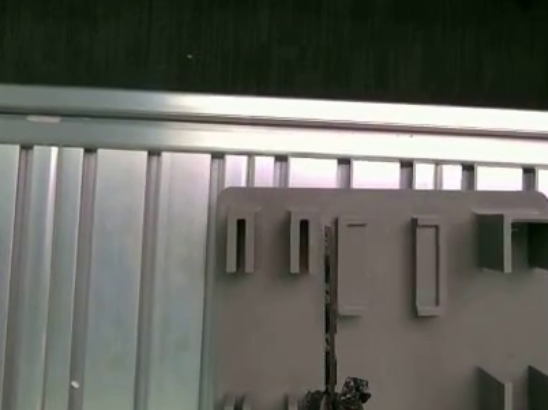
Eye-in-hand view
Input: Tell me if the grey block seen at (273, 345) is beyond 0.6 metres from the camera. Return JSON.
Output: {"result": false}
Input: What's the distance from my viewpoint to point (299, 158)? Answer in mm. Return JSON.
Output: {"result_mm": 338}
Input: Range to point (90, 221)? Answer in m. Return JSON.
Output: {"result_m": 0.339}
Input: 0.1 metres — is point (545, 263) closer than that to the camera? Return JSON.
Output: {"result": false}
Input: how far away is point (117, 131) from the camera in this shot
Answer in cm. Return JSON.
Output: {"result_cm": 34.0}
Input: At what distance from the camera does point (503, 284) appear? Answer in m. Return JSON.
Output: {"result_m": 0.330}
